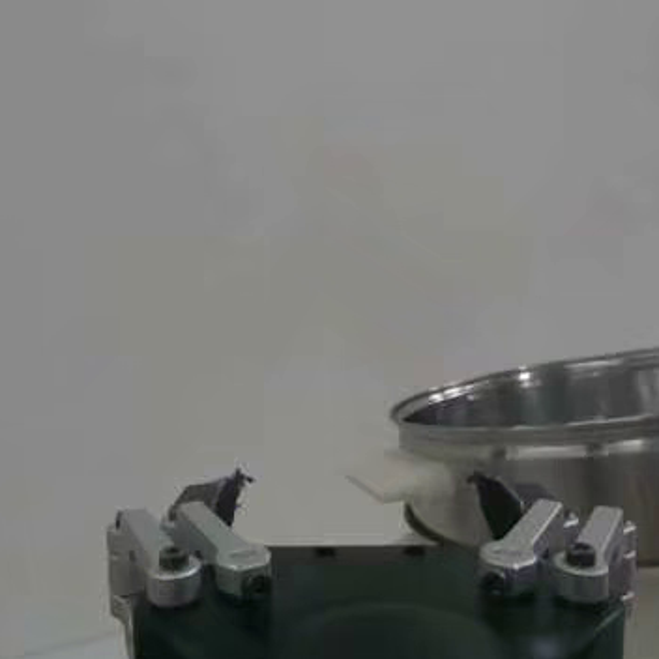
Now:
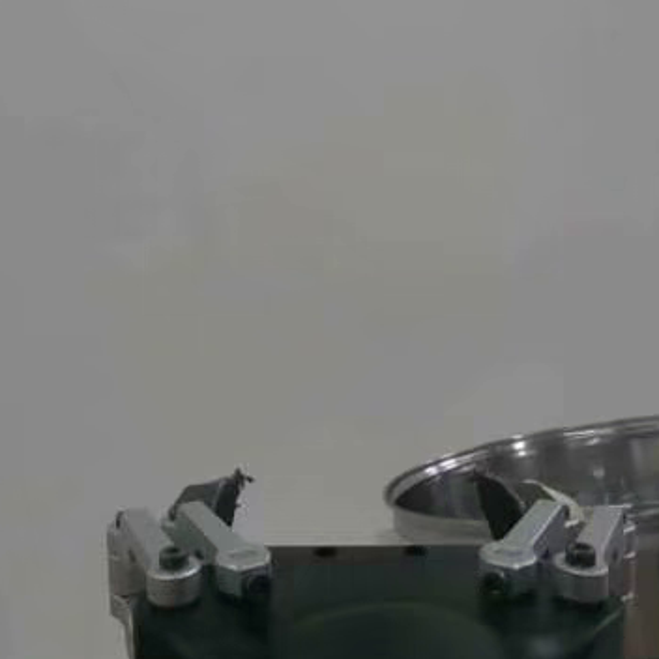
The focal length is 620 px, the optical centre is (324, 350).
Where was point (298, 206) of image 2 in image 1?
[298, 142]
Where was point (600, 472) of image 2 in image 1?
[604, 397]
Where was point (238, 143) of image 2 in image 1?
[237, 74]
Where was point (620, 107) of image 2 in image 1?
[627, 46]
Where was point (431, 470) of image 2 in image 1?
[436, 397]
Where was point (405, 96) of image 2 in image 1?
[408, 29]
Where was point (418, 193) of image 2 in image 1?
[420, 131]
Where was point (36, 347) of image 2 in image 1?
[31, 281]
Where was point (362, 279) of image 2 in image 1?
[362, 218]
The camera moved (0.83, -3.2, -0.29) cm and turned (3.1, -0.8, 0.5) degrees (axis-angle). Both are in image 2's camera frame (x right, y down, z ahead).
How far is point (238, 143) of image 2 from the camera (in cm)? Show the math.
Same point in image 1: (237, 74)
Lens distortion: small
Without the rotation = (237, 74) rotated by (-3.1, 0.8, -0.5) degrees = (245, 114)
Parallax in y = 114 - 143 = -29 px
Pixels from centre = 114 - 350 = -236 px
Depth = (focal length * move down - pixels from centre * move ahead) / parallax = (620 * (-3.2) - (-236) * (-0.29)) / (-29) = (-1984 - 68.44) / (-29) = -2052.44 / (-29) = 70.8 cm
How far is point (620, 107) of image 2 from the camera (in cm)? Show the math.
Same point in image 1: (627, 46)
Lens distortion: small
Without the rotation = (627, 46) rotated by (-3.1, 0.8, -0.5) degrees = (628, 82)
Parallax in y = 82 - 107 = -25 px
Pixels from centre = 82 - 350 = -268 px
Depth = (focal length * move down - pixels from centre * move ahead) / parallax = (620 * (-3.2) - (-268) * (-0.29)) / (-25) = (-1984 - 77.72) / (-25) = -2061.72 / (-25) = 82.5 cm
